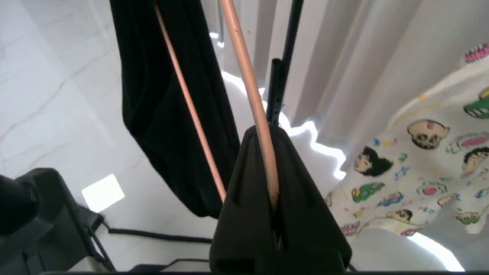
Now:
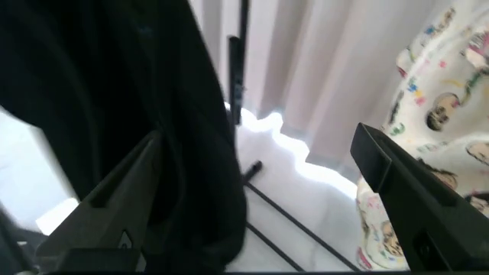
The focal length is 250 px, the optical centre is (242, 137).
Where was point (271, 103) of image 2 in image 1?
[307, 111]
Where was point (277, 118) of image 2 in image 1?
[312, 126]
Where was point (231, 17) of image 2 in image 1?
[277, 25]
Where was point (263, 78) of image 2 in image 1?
[302, 87]
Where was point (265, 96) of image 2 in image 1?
[303, 104]
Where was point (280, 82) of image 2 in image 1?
[319, 93]
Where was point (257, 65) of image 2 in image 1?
[298, 73]
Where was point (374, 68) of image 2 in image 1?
[421, 91]
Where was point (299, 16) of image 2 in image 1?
[347, 30]
